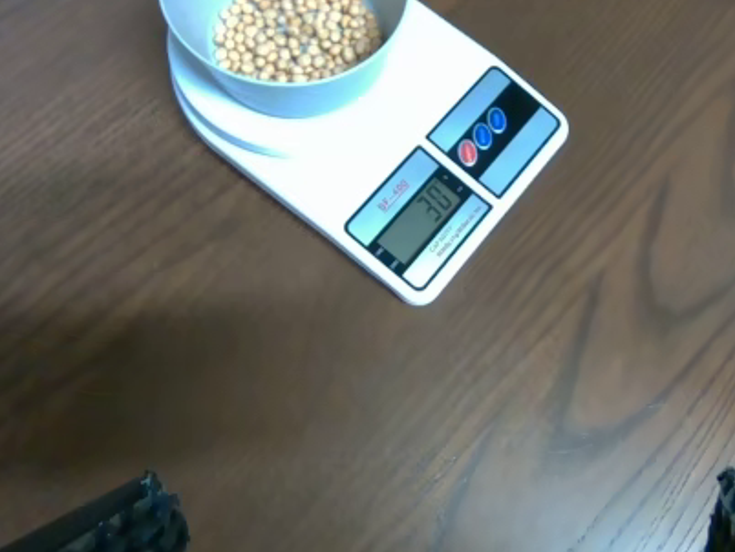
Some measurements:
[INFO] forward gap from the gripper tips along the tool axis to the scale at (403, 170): 0.26 m
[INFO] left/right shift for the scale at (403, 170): left 0.03 m
